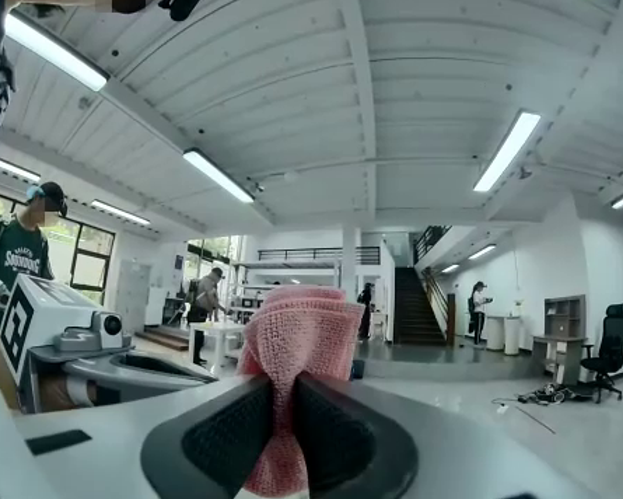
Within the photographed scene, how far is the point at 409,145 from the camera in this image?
2153 millimetres

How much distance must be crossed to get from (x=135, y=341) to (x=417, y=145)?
567.1 centimetres

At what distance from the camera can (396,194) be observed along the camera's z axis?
3.16 meters

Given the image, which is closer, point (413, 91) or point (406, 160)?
point (413, 91)

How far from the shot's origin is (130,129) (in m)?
1.69

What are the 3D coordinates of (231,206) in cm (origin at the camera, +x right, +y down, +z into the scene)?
(-143.2, -79.6, 365.7)

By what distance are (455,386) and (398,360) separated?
98.1 centimetres

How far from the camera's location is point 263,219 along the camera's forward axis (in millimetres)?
3876

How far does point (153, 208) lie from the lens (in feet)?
10.98

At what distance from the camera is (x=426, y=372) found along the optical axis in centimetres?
286.0

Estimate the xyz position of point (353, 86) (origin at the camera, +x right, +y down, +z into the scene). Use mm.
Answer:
(367, -1335, 1529)

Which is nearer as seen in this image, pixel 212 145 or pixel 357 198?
pixel 212 145

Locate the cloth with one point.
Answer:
[294,365]

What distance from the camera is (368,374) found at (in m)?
3.06

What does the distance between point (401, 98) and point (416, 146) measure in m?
0.68

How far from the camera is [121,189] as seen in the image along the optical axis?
8.822 feet

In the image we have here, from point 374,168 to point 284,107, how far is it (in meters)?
1.20
